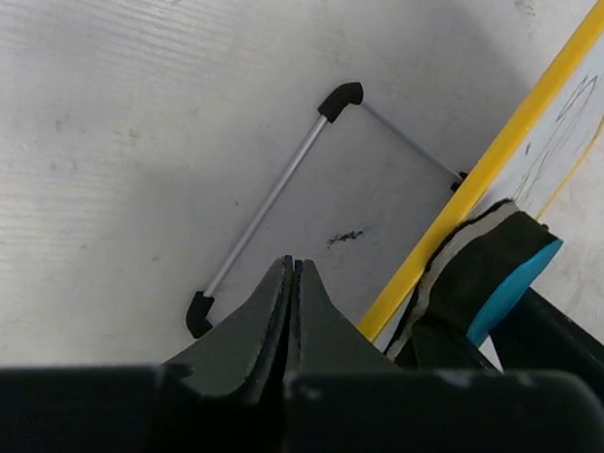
Between the spot at 364,270 and the spot at 582,364, the one lying at greater depth is the spot at 364,270.
Seen from the camera, the spot at 90,280 lies at a depth of 26 cm.
From the lens, the spot at 118,335 is about 27 cm away.
Comparing the spot at 418,133 with the spot at 213,152, the nearer to the camera is the spot at 213,152.
The distance between the lens and the spot at 40,222 is 24 cm.
The distance of the spot at 213,152 from the spot at 364,270 is about 12 cm.
